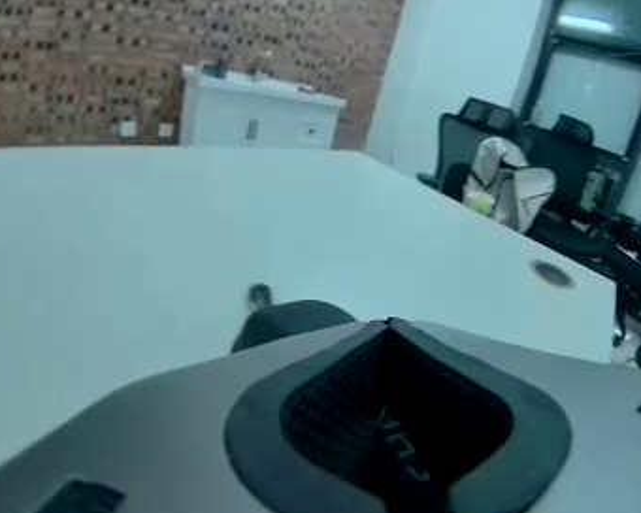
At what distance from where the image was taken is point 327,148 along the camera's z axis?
6.497 feet

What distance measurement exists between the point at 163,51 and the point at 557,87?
2821mm

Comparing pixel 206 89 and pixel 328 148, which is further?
pixel 328 148

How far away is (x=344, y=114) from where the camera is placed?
243.2 cm

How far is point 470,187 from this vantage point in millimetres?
1118

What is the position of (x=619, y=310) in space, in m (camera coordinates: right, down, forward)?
(1.854, 0.494, 1.272)

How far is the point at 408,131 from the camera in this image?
2.293 meters

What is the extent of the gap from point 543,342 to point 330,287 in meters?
0.200

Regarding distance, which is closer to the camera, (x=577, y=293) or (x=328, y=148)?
(x=577, y=293)

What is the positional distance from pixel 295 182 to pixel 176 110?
1.784m

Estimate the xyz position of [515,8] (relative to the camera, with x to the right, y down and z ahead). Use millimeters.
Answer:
(1364, -1738, 1214)

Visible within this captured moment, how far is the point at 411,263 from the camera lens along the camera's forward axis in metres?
0.303

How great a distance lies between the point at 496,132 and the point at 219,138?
61.28 inches

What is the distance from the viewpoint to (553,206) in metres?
1.525

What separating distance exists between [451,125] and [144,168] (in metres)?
1.444

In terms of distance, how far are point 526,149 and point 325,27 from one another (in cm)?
182.9

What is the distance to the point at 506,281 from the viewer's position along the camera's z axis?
29.0cm

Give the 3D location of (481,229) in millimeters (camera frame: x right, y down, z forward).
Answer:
(250, -34, 401)

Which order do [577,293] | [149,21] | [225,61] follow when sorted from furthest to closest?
[225,61] > [149,21] > [577,293]

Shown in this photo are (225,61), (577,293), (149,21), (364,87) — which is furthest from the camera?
(364,87)

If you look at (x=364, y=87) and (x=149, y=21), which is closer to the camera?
(x=149, y=21)

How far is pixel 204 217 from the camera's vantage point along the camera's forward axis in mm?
310

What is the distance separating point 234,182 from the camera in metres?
0.386
